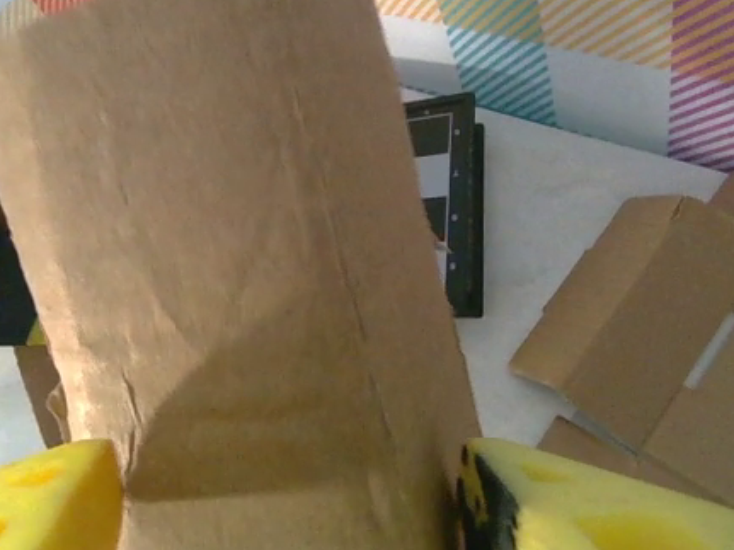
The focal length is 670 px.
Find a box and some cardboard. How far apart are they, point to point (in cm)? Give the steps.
Box: at (683, 338), depth ≈ 40.1 cm
Cardboard: at (194, 130), depth ≈ 8.4 cm
Difference across the image ≈ 26.9 cm
Depth difference = 40.1 - 8.4 = 31.7 cm
Straight-line distance = sqrt(difference across the image^2 + depth difference^2) = sqrt(26.9^2 + 31.7^2) = 41.6 cm
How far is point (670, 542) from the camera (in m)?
0.067
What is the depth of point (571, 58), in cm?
47.5
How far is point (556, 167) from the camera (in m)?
0.514
